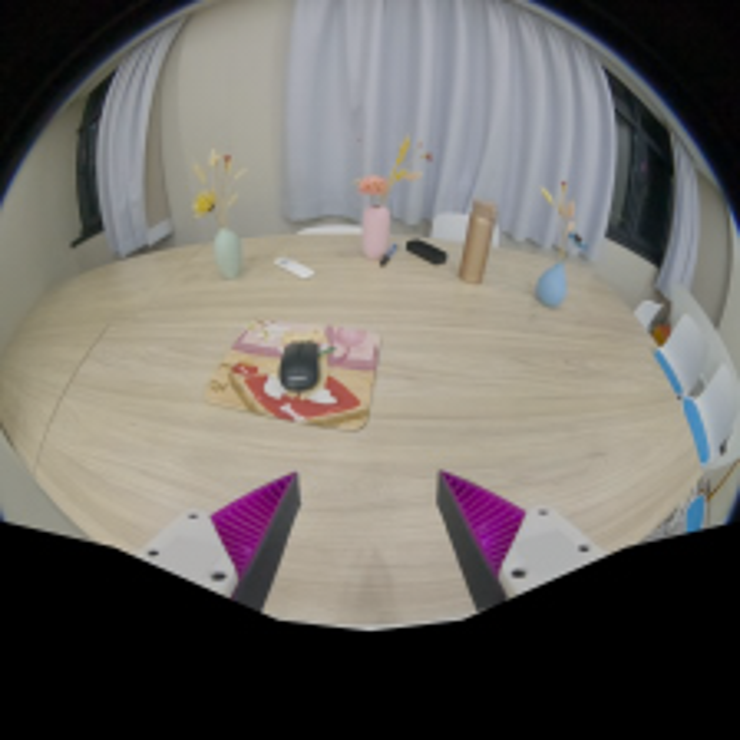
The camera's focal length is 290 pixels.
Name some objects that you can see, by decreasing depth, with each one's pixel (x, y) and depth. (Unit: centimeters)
white chair: [450, 226]; 117.1 cm
white remote control: [292, 265]; 68.3 cm
pink vase: [374, 219]; 65.3 cm
blue vase: [553, 285]; 59.2 cm
green vase: [229, 246]; 57.9 cm
brown cylindrical bottle: [480, 226]; 57.3 cm
artificial flower: [203, 203]; 48.9 cm
colorful mouse pad: [246, 378]; 42.3 cm
black computer mouse: [298, 371]; 39.7 cm

